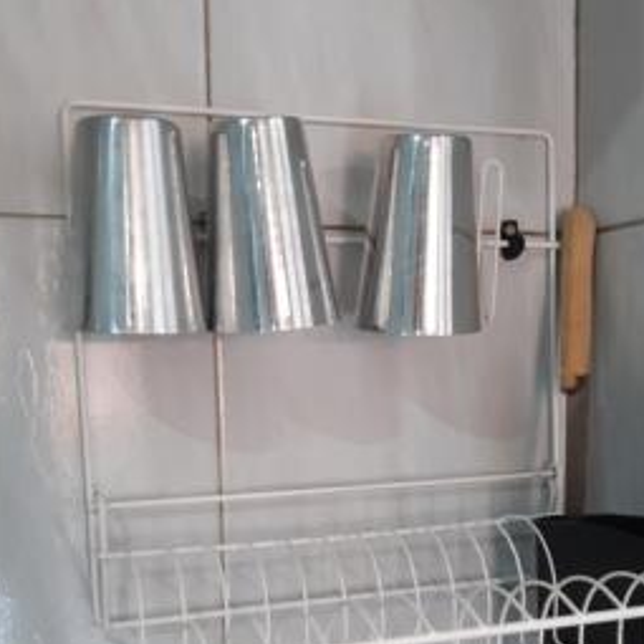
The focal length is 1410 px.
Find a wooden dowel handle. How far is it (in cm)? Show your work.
Location: (577, 296)
Endpoints: (574, 390), (579, 208)
Apparent span = √((579 - 574)² + (390 - 208)²) = 182 px
Actual span ≈ 11.6 cm
Depth = focal length × actual span / apparent span = 1410 × 11.6 / 182 = 89.9 cm
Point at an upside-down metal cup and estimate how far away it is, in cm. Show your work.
Location: (135, 228)
Endpoints: (119, 117), (152, 334)
Apparent span = √((152 - 119)² + (334 - 117)²) = 219 px
Actual span ≈ 11.5 cm
Depth = focal length × actual span / apparent span = 1410 × 11.5 / 219 = 74.0 cm
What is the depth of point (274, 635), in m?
0.878
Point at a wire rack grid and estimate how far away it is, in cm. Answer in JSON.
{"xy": [372, 579], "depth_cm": 89.4}
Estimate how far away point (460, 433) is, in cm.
91.2
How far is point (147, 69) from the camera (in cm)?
82.3
